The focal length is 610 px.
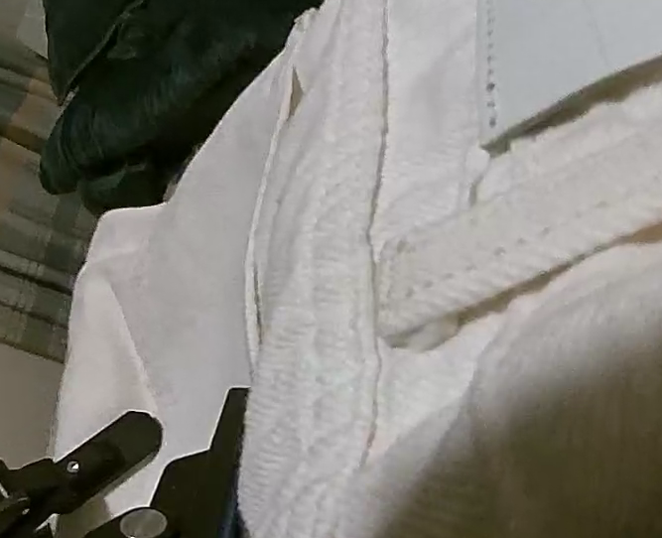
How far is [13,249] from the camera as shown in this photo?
1.444 m

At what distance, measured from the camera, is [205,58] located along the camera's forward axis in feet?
2.667

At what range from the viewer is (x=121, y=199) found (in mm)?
1019

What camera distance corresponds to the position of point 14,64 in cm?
167.0

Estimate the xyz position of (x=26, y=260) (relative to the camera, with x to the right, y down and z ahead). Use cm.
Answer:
(-78.2, -1.7, 145.4)

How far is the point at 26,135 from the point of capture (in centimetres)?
159.8

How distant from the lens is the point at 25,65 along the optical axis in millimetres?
1678

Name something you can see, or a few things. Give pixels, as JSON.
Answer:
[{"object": "pants", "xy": [434, 274]}]

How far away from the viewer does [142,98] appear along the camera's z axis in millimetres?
913

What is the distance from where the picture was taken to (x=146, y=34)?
2.980ft
